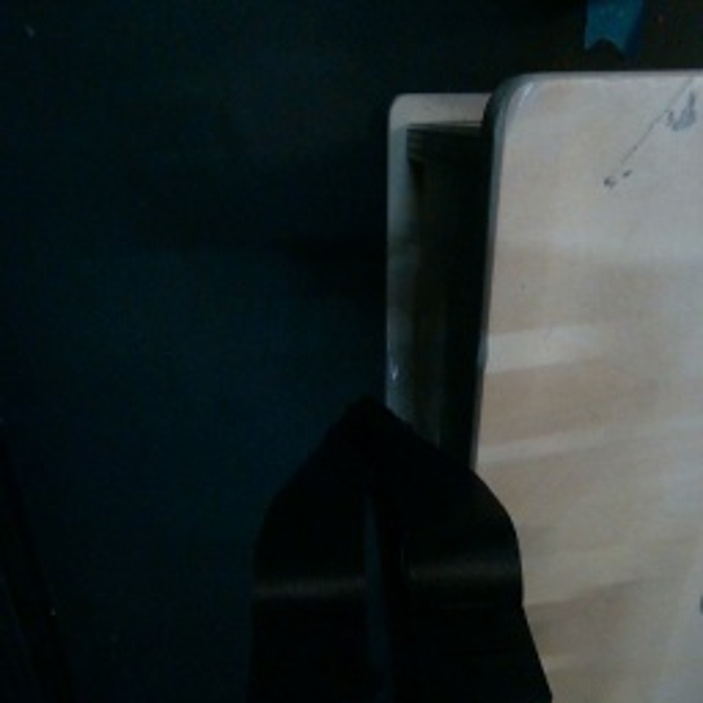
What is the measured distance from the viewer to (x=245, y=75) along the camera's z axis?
0.18 m

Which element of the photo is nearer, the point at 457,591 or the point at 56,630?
the point at 457,591

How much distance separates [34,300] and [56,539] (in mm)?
101

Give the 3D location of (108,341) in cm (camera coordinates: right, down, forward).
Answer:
(-11.7, -0.5, 20.2)

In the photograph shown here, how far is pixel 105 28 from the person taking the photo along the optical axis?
0.538ft

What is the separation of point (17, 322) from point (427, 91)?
20.0 cm

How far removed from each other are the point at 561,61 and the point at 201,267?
17.6cm

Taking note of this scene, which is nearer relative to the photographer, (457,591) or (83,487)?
(457,591)

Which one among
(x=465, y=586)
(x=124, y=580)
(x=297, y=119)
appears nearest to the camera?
(x=465, y=586)

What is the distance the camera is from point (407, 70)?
182 mm

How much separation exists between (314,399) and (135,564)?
126 mm

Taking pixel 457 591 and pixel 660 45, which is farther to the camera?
pixel 660 45

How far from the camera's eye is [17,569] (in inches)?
8.61

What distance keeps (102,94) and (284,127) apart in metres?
0.07

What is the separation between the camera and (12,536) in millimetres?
215

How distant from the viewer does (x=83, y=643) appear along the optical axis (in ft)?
0.82

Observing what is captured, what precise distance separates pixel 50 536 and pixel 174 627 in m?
0.08

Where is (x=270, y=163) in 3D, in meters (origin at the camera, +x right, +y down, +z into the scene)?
(-0.037, -0.063, 0.187)

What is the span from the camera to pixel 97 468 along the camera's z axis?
22.0cm

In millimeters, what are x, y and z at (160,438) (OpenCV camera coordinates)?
(-99, 31, 219)

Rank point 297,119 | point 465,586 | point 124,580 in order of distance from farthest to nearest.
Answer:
point 124,580 > point 297,119 > point 465,586

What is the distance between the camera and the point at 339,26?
17.5 cm

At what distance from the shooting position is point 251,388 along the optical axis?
0.22 m
